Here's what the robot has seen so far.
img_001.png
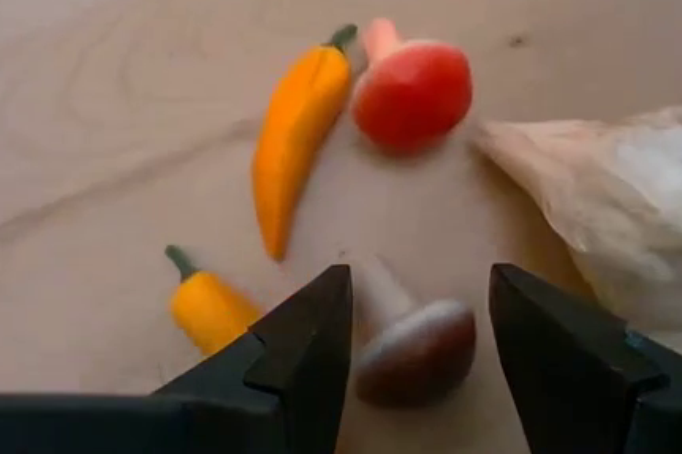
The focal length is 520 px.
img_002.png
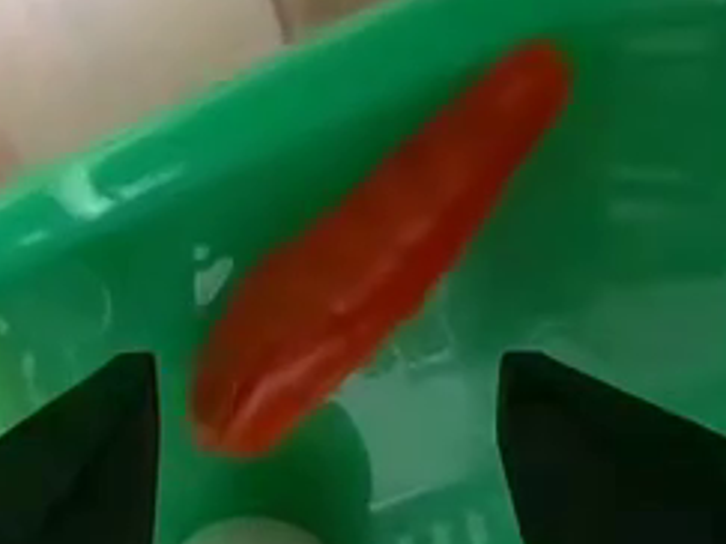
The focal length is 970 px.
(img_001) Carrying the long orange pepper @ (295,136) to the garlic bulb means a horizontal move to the right in the frame.
